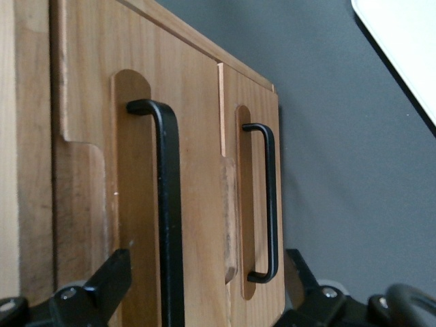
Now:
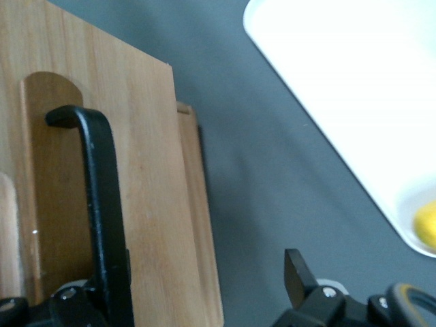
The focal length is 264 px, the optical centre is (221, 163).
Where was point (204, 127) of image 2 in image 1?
[288, 106]
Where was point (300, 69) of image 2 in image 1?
[415, 51]
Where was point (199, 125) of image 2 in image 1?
[281, 104]
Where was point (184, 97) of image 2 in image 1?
[268, 73]
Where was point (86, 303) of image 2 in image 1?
on the gripper
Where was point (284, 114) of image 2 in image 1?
[386, 100]
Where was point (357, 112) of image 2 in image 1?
out of view
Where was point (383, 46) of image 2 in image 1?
out of view
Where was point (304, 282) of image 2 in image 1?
on the gripper
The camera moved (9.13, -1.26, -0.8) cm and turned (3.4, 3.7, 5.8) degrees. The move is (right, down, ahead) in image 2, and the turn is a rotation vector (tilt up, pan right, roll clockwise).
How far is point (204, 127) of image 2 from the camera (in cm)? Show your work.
In image 1: (288, 106)
Lens distortion: small
With the camera's turn undone = (288, 106) rotated by (-3.4, -3.7, -5.8) degrees = (264, 117)
Shift in x = 264 − 204 = 60 px
Pixels from centre = 264 − 221 = 43 px
Depth = (focal length × move right − pixels from centre × move ahead) / shift = (264 × 9.13 − 43 × (-0.8)) / 60 = (2410.32 − (-34.4)) / 60 = 2444.72 / 60 = 40.7 cm
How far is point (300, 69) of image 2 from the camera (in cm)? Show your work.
In image 1: (415, 51)
Lens distortion: small
With the camera's turn undone = (415, 51) rotated by (-3.4, -3.7, -5.8) degrees = (375, 56)
Shift in x = 375 − 300 = 75 px
Pixels from centre = 375 − 221 = 154 px
Depth = (focal length × move right − pixels from centre × move ahead) / shift = (264 × 9.13 − 154 × (-0.8)) / 75 = (2410.32 − (-123.2)) / 75 = 2533.52 / 75 = 33.8 cm
